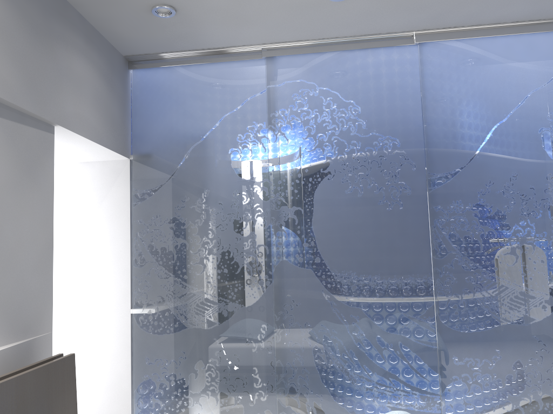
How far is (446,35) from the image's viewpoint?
3.27 metres

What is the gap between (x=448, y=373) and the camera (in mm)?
3080

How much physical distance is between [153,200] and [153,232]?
0.76 feet

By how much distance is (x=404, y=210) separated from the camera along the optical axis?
3230 millimetres

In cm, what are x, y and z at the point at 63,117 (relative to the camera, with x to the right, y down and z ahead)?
(-118, -49, 264)

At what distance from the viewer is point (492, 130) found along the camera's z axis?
318 cm

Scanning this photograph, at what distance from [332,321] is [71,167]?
2.23 meters

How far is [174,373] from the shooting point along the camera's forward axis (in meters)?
3.35

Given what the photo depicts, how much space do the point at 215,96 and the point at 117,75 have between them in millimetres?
702

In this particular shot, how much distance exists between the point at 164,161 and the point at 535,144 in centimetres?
254

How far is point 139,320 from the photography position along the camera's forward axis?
11.2 feet

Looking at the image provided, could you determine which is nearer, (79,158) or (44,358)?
(44,358)

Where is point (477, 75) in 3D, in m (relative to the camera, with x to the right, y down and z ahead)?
(1.35, -0.89, 3.22)

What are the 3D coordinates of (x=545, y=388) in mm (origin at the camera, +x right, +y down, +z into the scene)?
(1687, 1142, 3001)

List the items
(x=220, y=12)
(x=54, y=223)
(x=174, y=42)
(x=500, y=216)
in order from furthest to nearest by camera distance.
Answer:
(x=54, y=223), (x=174, y=42), (x=500, y=216), (x=220, y=12)

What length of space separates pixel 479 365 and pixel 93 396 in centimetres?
266

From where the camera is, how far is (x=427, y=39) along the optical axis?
329 centimetres

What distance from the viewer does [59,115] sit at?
8.54ft

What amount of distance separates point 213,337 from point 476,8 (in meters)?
2.76

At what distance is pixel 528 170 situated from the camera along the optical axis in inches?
123

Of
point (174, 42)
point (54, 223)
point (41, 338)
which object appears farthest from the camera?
point (54, 223)

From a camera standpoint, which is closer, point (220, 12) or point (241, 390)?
point (220, 12)

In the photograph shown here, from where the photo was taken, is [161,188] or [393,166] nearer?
[393,166]
